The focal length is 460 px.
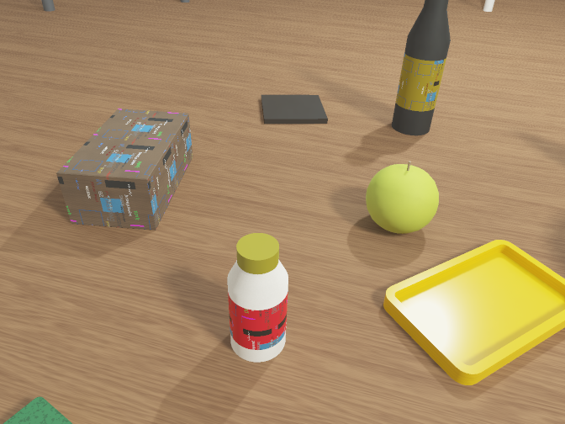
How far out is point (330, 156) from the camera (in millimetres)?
639

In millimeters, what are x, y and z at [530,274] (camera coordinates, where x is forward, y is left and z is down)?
(448, -246, 62)

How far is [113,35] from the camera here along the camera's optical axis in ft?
3.567

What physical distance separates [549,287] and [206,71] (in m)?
0.718

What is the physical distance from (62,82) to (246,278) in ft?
2.264

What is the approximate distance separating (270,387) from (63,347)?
168 mm

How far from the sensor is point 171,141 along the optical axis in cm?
52.7

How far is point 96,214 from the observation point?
487 millimetres

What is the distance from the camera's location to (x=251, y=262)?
0.312 m

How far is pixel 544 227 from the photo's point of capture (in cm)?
51.8

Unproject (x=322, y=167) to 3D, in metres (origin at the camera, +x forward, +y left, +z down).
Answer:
(0.614, -0.054, -0.059)

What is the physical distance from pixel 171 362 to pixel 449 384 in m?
0.215

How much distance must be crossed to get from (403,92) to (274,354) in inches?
18.38

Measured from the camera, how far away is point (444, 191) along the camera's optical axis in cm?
57.5

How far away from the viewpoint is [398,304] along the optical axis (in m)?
0.396

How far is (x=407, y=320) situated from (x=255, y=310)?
5.47 inches

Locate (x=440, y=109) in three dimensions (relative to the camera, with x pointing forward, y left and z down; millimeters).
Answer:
(790, -276, -178)

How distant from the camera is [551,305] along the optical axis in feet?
1.361
